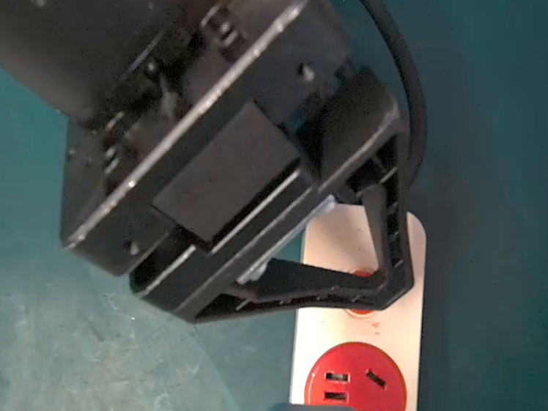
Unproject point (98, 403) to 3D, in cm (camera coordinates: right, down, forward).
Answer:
(-7.7, 8.1, 21.0)

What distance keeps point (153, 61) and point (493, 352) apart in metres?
0.18

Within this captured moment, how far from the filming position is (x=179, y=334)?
0.22m

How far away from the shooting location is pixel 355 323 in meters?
0.21

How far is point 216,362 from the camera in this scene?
213mm

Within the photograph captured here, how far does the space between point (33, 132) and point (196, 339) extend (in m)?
0.12

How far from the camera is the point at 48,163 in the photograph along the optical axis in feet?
0.78

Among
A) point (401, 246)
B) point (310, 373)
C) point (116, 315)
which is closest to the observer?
point (401, 246)

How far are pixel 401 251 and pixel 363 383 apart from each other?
52mm

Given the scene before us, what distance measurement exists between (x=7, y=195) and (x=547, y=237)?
0.25 m

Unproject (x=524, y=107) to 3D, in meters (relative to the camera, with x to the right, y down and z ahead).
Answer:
(0.120, -0.042, 0.239)

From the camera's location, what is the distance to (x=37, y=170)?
237 millimetres

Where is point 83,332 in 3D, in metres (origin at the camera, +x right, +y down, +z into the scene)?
(-0.085, 0.054, 0.218)

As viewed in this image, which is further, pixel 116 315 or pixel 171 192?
pixel 116 315

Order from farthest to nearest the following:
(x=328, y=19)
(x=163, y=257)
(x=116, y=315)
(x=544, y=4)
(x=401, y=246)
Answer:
(x=544, y=4), (x=116, y=315), (x=401, y=246), (x=163, y=257), (x=328, y=19)

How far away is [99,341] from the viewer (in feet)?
0.71

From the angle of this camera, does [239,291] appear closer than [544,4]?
Yes

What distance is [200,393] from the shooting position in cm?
20.9

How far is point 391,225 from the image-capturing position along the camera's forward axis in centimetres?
16.1

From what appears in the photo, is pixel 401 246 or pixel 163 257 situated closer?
pixel 163 257

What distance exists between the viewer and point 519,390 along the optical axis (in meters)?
0.21

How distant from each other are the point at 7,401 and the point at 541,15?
0.30 metres

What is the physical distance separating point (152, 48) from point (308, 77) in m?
0.04
